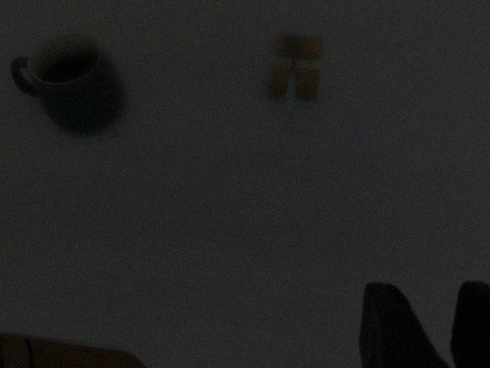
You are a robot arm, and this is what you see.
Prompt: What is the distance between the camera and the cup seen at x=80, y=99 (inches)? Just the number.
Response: 20.0

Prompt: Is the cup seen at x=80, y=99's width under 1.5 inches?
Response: No.

